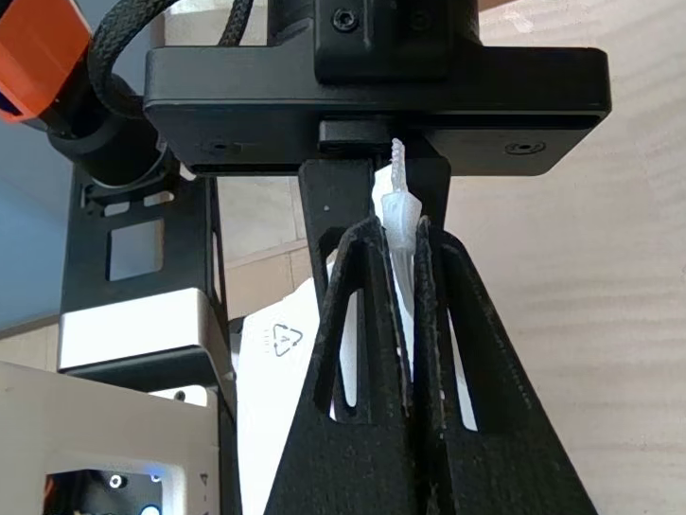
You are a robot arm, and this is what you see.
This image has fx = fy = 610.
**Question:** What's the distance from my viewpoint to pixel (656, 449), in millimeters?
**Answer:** 238

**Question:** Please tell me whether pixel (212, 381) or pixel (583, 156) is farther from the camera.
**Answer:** pixel (212, 381)

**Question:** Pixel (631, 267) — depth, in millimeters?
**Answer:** 269

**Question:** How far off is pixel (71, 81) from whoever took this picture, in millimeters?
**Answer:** 466

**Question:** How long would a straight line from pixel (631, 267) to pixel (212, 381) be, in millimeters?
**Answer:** 363

